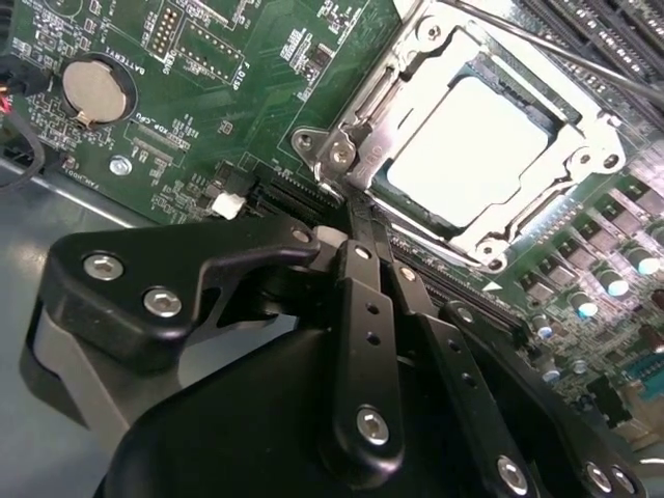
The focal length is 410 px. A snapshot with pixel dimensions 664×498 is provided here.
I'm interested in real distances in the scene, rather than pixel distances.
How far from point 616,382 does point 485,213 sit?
5.38 inches

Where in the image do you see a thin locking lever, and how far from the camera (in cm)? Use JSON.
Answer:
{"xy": [581, 62], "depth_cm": 12.7}

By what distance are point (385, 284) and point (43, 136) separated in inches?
5.22

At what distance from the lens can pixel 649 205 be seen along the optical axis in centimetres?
14.8

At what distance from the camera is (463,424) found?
7.1 cm

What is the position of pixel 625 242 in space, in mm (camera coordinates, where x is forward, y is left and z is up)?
(164, -119, 2)

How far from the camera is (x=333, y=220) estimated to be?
0.16 meters

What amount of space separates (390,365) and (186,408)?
1.46 inches

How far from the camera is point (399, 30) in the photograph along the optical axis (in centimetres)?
12.2

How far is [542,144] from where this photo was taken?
0.446 feet

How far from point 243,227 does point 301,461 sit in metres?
0.06

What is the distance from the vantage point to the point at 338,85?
134mm

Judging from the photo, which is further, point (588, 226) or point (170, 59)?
point (588, 226)

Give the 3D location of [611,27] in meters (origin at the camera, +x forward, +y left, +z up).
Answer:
(0.120, -0.083, 0.065)

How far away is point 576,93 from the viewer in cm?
13.2

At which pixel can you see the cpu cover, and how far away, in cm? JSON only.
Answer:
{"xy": [410, 84], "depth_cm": 12.7}

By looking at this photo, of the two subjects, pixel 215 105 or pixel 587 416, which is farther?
pixel 587 416

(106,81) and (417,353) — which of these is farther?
(106,81)

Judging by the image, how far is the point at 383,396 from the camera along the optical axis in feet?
0.23
